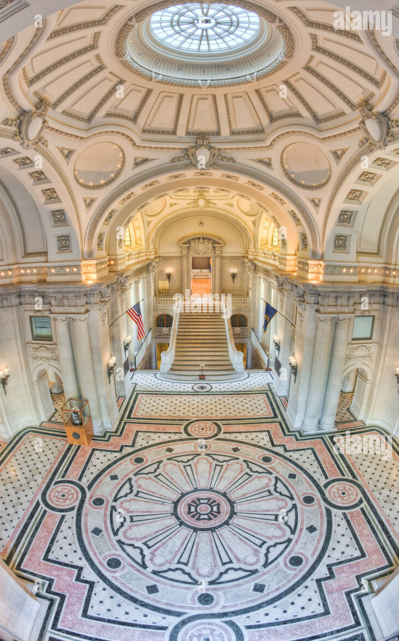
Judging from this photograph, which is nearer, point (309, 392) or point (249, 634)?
point (249, 634)

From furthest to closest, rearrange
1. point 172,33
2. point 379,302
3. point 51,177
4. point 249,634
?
point 379,302
point 51,177
point 172,33
point 249,634

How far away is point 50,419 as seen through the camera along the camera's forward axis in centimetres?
1505

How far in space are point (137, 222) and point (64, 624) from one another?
20.5 meters

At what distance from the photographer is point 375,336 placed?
45.7ft

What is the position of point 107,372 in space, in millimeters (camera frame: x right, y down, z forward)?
(-3823, 2167, 14557)

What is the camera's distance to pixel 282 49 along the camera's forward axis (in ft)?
27.3

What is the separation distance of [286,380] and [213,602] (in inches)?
409

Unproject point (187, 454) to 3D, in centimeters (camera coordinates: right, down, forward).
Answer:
(-45, 492, 1265)

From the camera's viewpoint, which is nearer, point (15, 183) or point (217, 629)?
point (217, 629)

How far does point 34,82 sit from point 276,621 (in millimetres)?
13030

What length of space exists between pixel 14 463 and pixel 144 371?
28.9 ft

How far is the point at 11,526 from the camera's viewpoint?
976cm

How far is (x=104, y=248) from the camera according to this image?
14.9 metres

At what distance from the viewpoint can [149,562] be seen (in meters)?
8.73

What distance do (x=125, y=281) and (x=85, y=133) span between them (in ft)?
25.4

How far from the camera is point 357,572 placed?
832 centimetres

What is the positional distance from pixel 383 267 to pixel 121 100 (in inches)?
421

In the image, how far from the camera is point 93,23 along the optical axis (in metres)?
7.30

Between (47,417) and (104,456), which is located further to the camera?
(47,417)

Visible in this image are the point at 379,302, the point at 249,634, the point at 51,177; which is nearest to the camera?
the point at 249,634

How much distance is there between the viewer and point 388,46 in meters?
5.95

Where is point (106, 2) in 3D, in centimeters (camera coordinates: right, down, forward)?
(-173, -595, 671)
